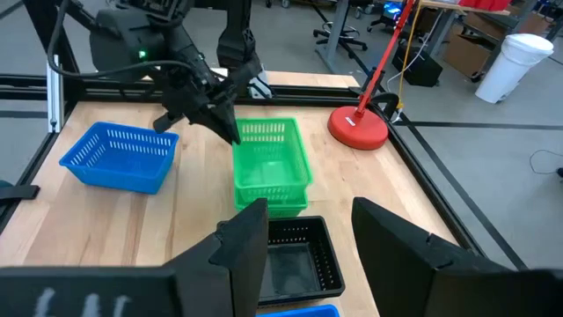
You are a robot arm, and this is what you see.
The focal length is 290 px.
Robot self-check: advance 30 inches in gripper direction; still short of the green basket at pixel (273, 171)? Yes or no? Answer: No
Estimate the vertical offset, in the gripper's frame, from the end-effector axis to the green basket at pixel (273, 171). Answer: 6.1 inches down
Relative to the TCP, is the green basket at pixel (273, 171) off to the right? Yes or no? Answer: No
